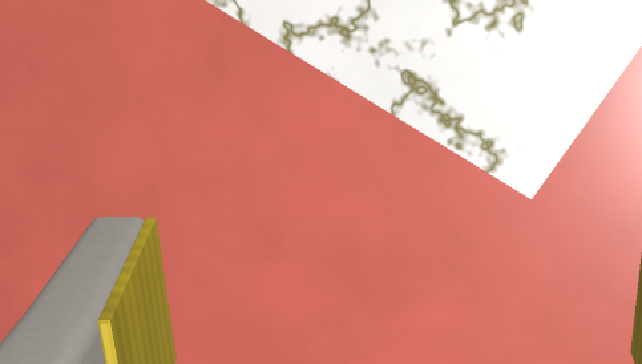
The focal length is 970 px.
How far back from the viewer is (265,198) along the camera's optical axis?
53.5cm

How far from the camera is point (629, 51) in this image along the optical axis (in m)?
0.436

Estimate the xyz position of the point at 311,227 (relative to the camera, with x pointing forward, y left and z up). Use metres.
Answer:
(0.534, 0.005, -0.025)

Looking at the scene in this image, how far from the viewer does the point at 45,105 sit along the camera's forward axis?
553mm

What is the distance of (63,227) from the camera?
1.925 ft

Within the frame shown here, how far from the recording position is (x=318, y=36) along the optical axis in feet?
1.582

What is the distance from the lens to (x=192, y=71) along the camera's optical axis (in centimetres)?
51.5

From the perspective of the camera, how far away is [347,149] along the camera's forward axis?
50.7cm

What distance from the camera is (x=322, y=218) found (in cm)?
52.9

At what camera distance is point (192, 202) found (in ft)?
1.808
